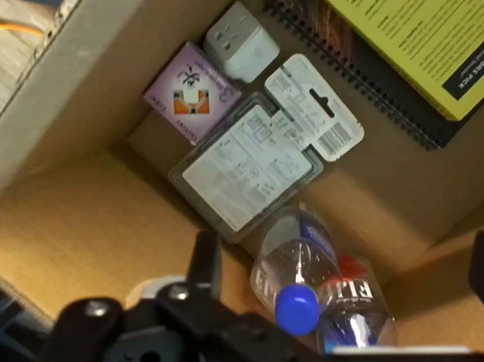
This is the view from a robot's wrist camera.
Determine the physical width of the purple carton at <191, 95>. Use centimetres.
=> Probably around 6.2 cm.
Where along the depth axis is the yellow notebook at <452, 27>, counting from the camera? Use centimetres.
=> That's 38.5 cm.
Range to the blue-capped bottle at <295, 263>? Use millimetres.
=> About 345 mm.
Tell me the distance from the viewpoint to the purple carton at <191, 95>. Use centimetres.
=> Around 39.4 cm.
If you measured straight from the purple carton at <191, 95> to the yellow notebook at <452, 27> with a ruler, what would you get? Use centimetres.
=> Looks like 22.5 cm.
